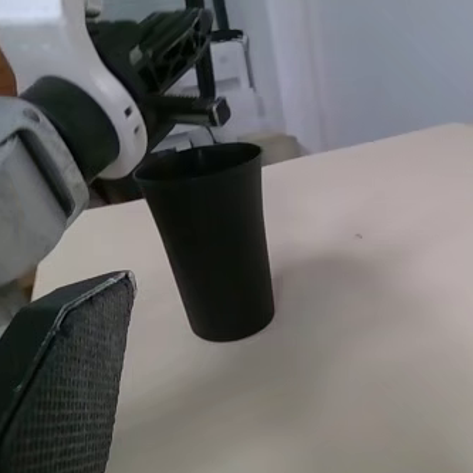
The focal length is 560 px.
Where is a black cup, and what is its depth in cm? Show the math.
Position in the image: (209, 242)
Opposite edges: (165, 247), (266, 239)
Span in pixels = sqrt((266 - 165)^2 + (247 - 239)^2) = 101 px
Actual span: about 6.2 cm
Distance = focal length * actual span / span in pixels = 560 * 6.2 / 101 = 34.4 cm
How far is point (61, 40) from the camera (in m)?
0.220
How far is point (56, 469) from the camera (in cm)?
6.7
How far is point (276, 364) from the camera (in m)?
0.319
